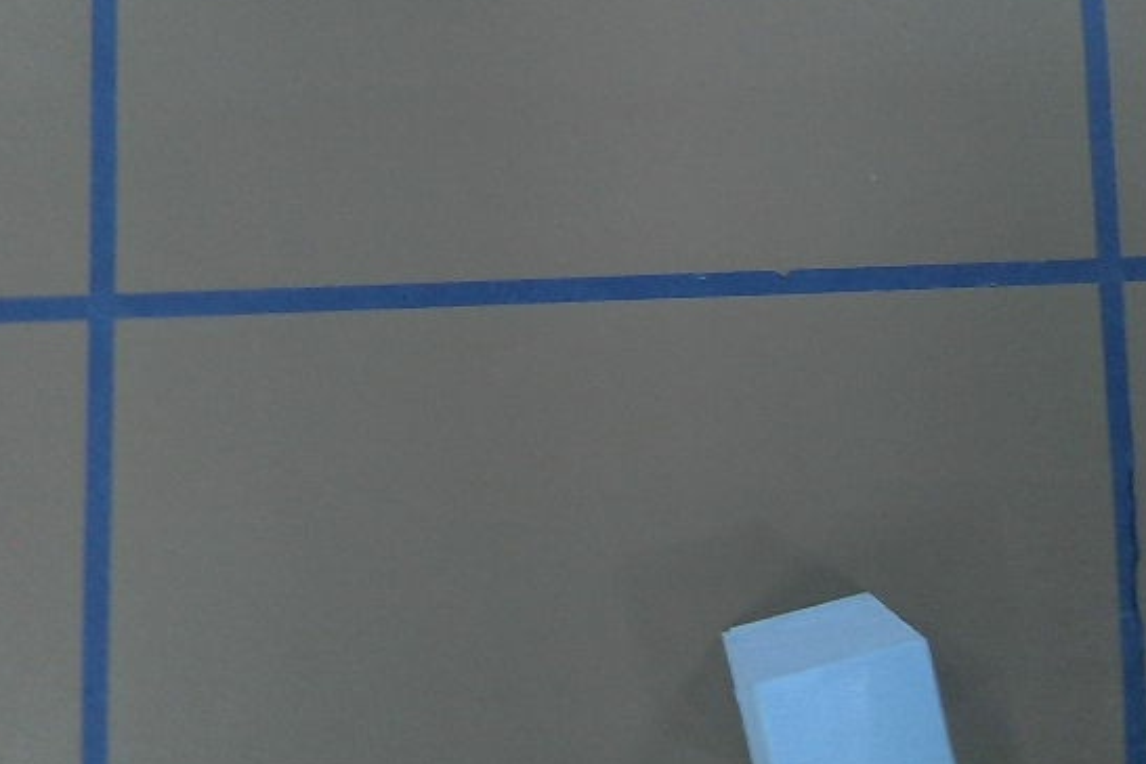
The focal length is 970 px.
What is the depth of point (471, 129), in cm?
31.8
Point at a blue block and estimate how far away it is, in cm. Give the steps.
Pixel: (836, 676)
Opposite edges: (747, 730), (937, 685)
Apparent size = sqrt((937 - 747)^2 + (730 - 685)^2) = 195 px
Physical size ≈ 5.4 cm
Depth = focal length * physical size / apparent size = 970 * 5.4 / 195 = 26.9 cm
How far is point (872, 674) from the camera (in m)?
0.271
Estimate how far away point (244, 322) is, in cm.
31.4
